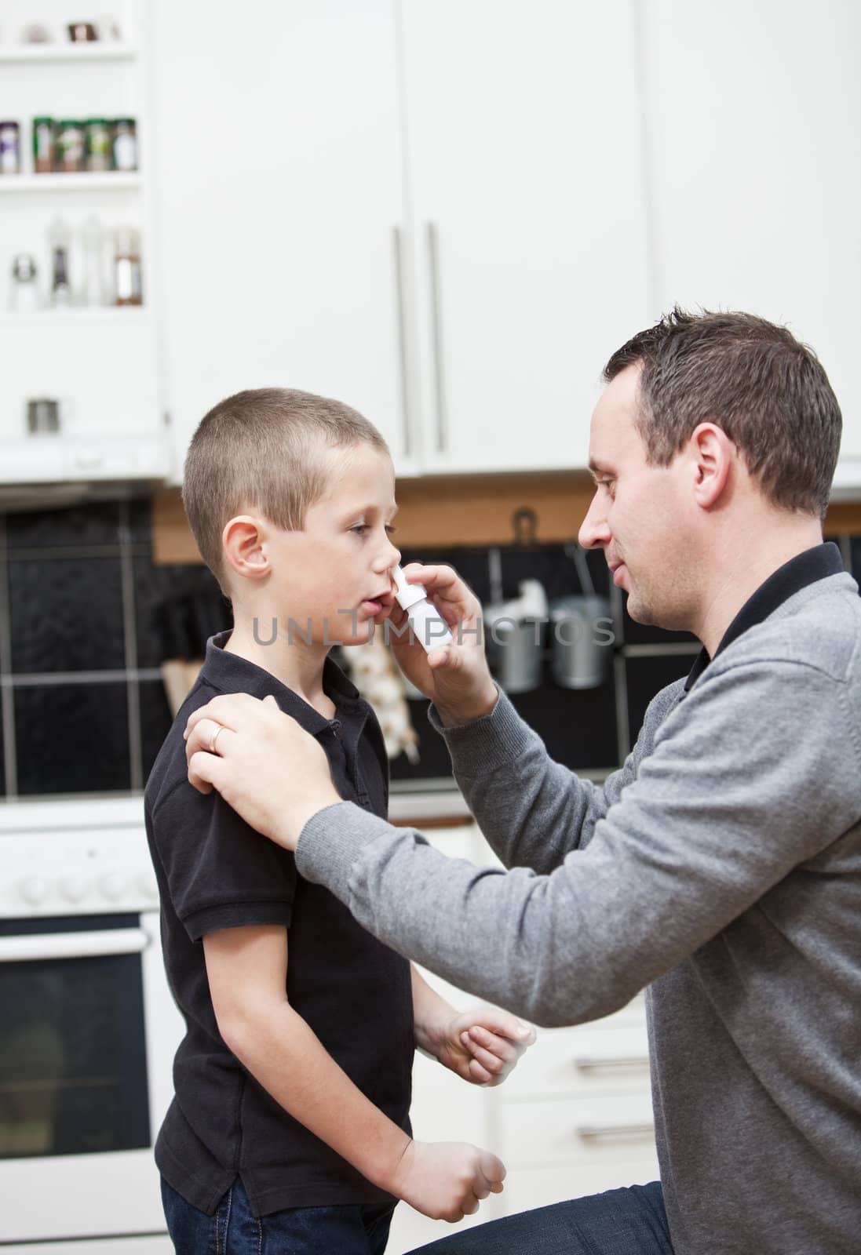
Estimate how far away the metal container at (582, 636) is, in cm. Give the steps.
Opposite edges: (581, 596), (584, 689)
Actual size ≈ 19.7 cm
Size in the image = √((584 - 581)² + (689 - 596)²) = 93 px
Focal length ≈ 1230 px
Distance from the camera = focal length × actual size / size in the image = 1230 × 19.7 / 93 = 260.5 cm
